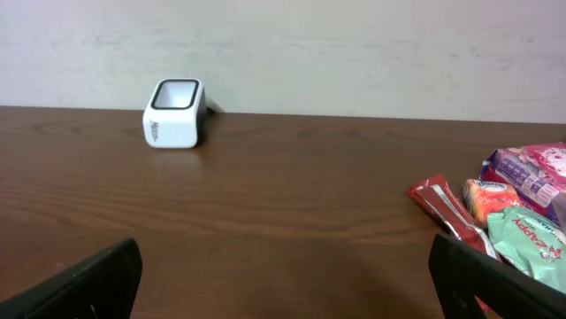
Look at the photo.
To line the gripper up with the teal packet, it needs to move 22.9 centimetres to the right.
In the pointing direction, the distance still to close between the jaws and the teal packet is 14.0 centimetres.
